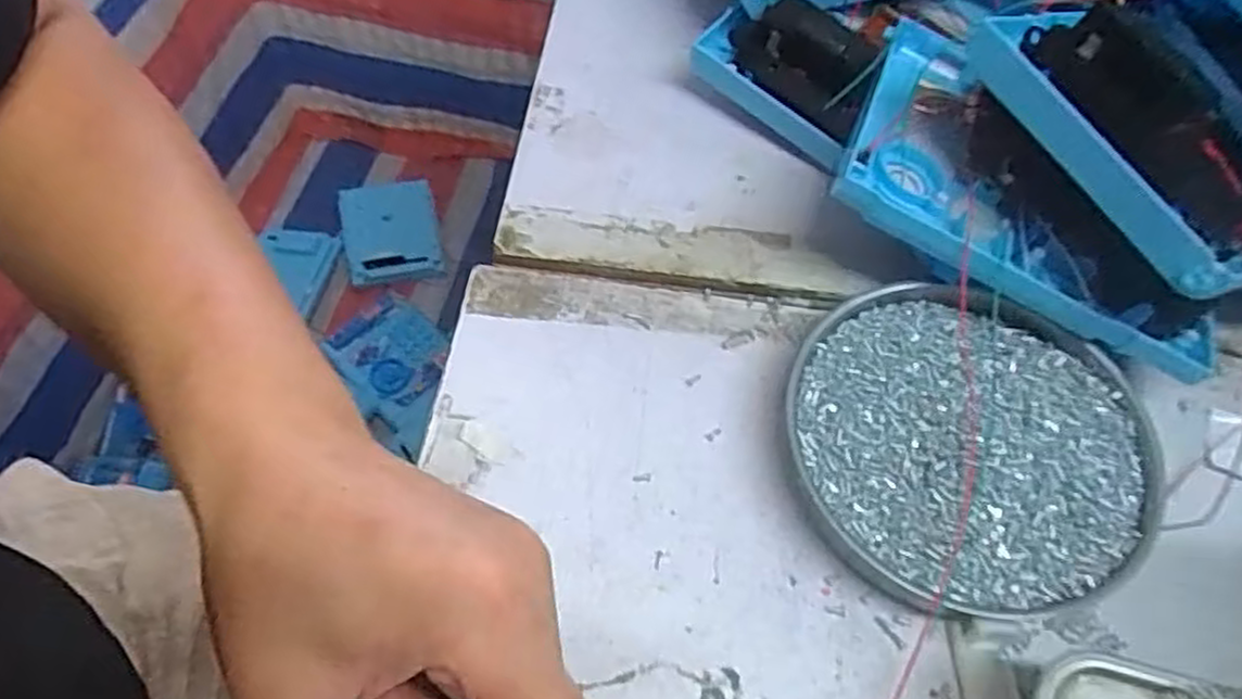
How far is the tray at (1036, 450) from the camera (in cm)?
32.0
